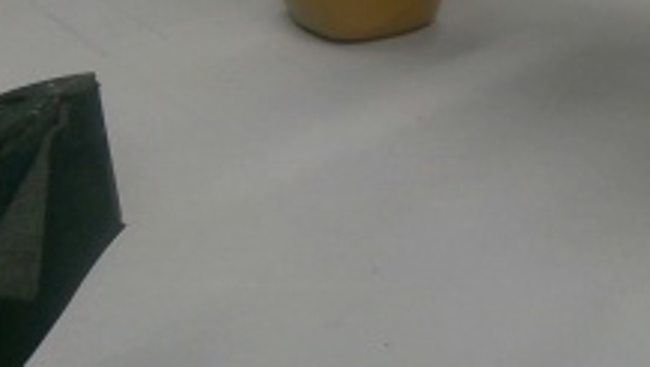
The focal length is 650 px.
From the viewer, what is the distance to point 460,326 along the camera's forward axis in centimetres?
17.9

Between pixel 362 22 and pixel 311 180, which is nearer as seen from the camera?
pixel 311 180

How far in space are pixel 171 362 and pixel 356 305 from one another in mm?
50

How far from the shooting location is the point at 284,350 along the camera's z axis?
0.563 feet

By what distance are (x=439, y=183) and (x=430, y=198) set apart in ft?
0.034

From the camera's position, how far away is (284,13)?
1.148 feet

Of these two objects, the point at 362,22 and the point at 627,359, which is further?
the point at 362,22

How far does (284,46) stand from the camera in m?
0.315

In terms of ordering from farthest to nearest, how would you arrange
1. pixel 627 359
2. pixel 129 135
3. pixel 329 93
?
pixel 329 93 > pixel 129 135 > pixel 627 359

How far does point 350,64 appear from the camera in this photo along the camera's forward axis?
303 millimetres

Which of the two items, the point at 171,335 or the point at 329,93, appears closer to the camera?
the point at 171,335

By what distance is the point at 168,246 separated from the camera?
20.2 cm

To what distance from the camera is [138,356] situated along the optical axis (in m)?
0.170

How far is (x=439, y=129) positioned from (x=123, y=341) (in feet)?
0.476

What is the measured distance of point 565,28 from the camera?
1.144 ft

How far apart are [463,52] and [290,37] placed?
88 millimetres

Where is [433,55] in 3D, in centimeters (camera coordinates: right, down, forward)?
(5.5, -6.4, 31.5)

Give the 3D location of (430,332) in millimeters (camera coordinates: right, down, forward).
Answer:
(29, 40, 177)

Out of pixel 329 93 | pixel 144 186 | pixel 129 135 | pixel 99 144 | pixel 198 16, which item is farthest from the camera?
pixel 198 16

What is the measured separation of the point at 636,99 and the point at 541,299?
5.87 inches

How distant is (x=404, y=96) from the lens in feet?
0.921

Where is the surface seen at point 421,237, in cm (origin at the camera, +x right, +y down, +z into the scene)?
(3.2, 1.7, 20.8)
